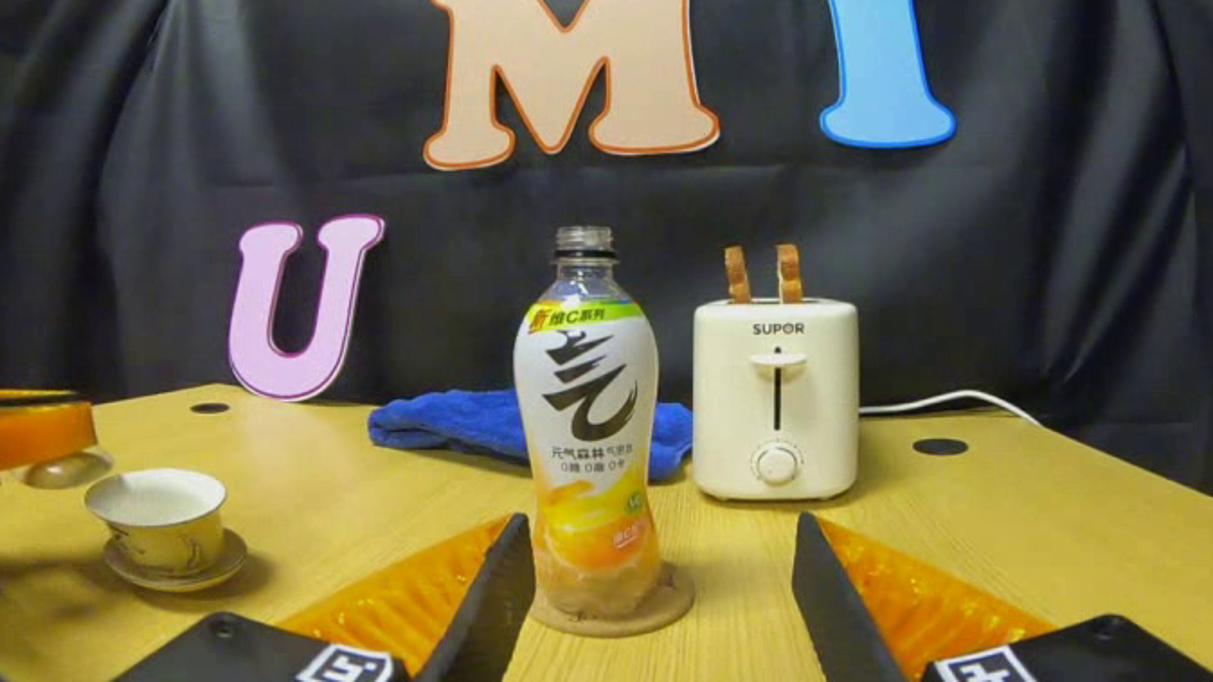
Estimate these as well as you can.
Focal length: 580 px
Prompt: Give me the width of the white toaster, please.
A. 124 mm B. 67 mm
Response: A

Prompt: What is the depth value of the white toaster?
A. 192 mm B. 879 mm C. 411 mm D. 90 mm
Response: C

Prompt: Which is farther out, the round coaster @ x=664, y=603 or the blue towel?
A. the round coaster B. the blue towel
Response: B

